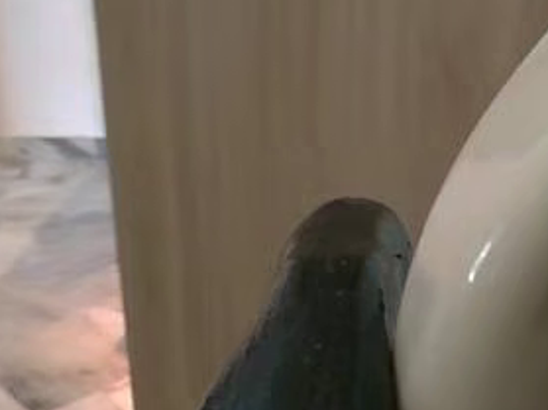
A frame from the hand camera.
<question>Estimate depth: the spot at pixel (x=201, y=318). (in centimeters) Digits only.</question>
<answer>81.8</answer>
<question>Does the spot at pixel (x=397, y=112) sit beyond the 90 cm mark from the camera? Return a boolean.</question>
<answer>false</answer>
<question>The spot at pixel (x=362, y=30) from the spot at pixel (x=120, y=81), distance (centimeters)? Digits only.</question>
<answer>22.1</answer>
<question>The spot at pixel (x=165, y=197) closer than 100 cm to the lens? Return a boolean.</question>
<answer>true</answer>
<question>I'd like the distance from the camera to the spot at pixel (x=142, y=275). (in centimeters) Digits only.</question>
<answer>81.1</answer>
